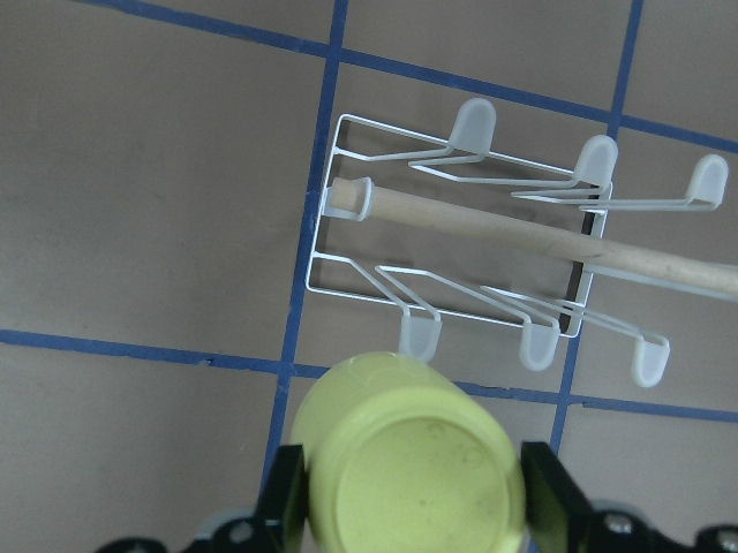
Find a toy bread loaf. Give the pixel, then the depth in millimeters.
not in the image
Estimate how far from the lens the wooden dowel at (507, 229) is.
250 mm
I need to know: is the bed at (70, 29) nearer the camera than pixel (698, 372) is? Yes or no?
not in this picture
